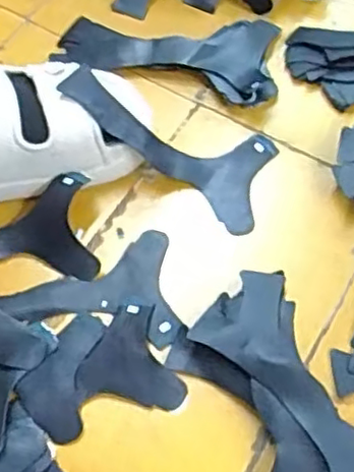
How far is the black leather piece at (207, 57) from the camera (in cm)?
63.9
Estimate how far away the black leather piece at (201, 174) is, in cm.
56.3
